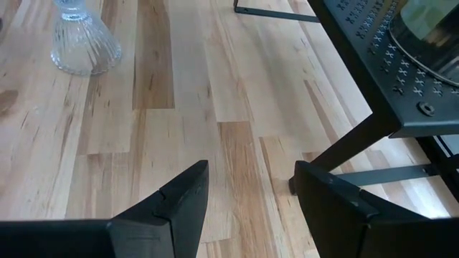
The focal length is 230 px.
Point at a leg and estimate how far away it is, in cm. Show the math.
Location: (370, 131)
Edges: (345, 134), (357, 153)
Apparent span = √((357 − 345)² + (153 − 134)²) = 22 px
Actual span ≈ 1.4 cm
Distance from the camera = focal length × actual span / apparent span = 230 × 1.4 / 22 = 14.6 cm
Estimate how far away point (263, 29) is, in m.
0.375
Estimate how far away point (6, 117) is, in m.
0.208
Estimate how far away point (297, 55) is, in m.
0.360
